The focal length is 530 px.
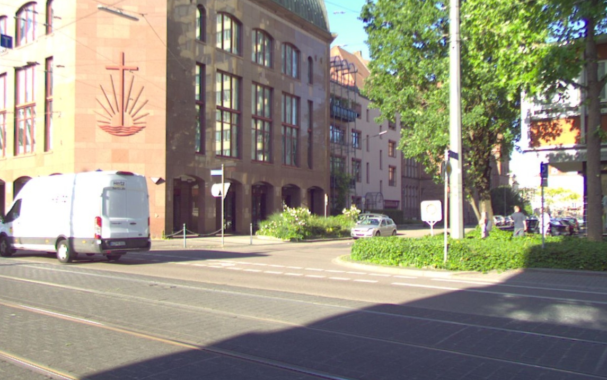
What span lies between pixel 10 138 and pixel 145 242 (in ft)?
75.4

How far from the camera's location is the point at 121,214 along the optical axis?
14.1 meters

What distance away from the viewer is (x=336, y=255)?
73.1 ft

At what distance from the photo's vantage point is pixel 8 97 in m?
32.6

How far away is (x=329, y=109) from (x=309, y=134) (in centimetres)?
347

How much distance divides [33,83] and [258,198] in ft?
60.0

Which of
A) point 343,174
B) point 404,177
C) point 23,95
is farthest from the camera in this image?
point 404,177

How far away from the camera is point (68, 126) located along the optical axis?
94.1ft

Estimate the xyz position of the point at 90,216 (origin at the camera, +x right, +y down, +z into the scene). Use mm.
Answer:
(-6053, 738, 14603)

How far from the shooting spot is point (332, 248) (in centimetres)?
2669

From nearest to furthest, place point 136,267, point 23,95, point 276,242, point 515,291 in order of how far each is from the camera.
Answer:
point 515,291
point 136,267
point 276,242
point 23,95

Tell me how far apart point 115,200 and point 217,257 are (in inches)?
233

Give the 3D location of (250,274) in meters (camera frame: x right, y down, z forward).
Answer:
(-1.40, 2.13, 13.72)

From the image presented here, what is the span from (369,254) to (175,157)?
16099mm

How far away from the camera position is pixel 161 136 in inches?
1133

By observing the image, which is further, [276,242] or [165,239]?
[276,242]

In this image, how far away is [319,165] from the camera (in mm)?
44097

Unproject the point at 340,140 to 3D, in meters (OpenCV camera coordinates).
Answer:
(3.72, -4.98, 55.91)

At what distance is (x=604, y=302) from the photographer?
9854mm

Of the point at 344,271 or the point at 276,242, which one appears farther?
the point at 276,242

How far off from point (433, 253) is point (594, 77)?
1132 centimetres

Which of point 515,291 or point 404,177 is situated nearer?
point 515,291

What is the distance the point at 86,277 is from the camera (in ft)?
36.2
